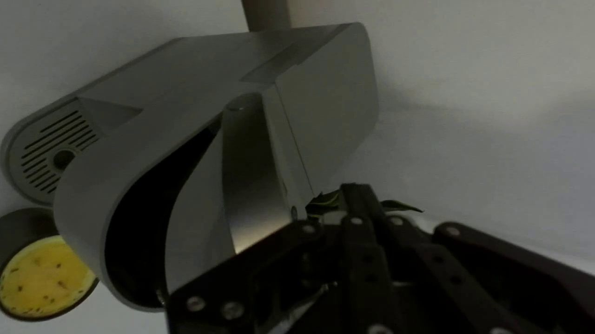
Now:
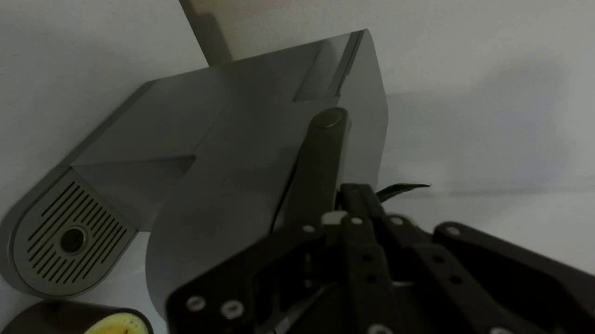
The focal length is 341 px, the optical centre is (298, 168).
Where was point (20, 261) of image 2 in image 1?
[14, 164]
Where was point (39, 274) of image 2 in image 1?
[27, 179]
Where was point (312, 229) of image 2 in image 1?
on the gripper
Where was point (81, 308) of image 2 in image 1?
[52, 217]
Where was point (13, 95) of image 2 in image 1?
[43, 25]
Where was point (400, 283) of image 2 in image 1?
on the gripper
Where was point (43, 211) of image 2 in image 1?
[43, 129]
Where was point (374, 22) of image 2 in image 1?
[434, 22]
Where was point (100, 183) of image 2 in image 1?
[97, 117]
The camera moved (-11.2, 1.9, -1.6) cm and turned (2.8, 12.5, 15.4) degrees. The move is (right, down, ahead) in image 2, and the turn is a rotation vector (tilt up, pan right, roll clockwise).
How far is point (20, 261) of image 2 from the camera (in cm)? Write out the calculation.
Same point in image 1: (14, 164)
Lens distortion: small
Without the rotation = (14, 164) rotated by (-2.8, -12.5, -15.4) degrees = (-130, 289)
Shift in x = -130 − 20 = -150 px
Pixels from centre = -130 − 298 = -428 px
Depth = (focal length × move right − pixels from centre × move ahead) / shift = (341 × (-11.2) − (-428) × (-1.6)) / (-150) = (-3819.2 − 684.8) / (-150) = -4504 / (-150) = 30.0 cm
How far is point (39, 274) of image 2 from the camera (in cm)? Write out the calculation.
Same point in image 1: (27, 179)
Lens distortion: small
Without the rotation = (27, 179) rotated by (-2.8, -12.5, -15.4) degrees = (-105, 302)
Shift in x = -105 − 39 = -144 px
Pixels from centre = -105 − 298 = -403 px
Depth = (focal length × move right − pixels from centre × move ahead) / shift = (341 × (-11.2) − (-403) × (-1.6)) / (-144) = (-3819.2 − 644.8) / (-144) = -4464 / (-144) = 31.0 cm
